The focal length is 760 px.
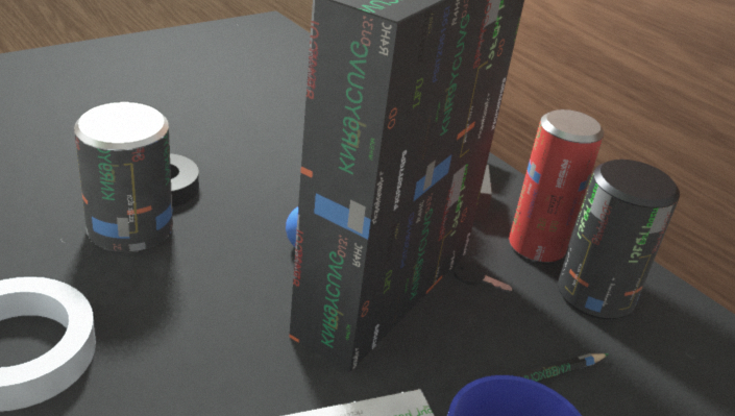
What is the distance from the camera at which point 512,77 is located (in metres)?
1.112

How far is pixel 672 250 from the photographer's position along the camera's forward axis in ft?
3.198

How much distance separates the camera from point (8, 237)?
643 millimetres

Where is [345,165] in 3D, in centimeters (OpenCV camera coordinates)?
(-1.4, -2.7, 47.2)

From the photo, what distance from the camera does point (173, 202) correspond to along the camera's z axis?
70.2cm

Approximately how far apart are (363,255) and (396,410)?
3.95 inches

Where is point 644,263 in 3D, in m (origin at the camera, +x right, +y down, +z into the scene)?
(0.220, 0.044, 0.607)

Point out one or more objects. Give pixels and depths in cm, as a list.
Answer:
- box (397, 137): 46.5 cm
- can (555, 185): 64.5 cm
- pencil (562, 367): 57.8 cm

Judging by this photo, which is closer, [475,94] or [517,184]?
[475,94]

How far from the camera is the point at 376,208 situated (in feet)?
1.579

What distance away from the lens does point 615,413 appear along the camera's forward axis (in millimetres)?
558

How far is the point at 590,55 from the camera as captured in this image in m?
0.992

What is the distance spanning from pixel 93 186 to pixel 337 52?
0.894 feet

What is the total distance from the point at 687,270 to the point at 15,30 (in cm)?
245.5

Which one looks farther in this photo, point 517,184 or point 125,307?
point 517,184

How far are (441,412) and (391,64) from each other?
0.258 metres

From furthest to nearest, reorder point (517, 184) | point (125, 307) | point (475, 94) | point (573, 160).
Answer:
point (517, 184) → point (573, 160) → point (125, 307) → point (475, 94)

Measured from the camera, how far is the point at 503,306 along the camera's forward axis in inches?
25.25
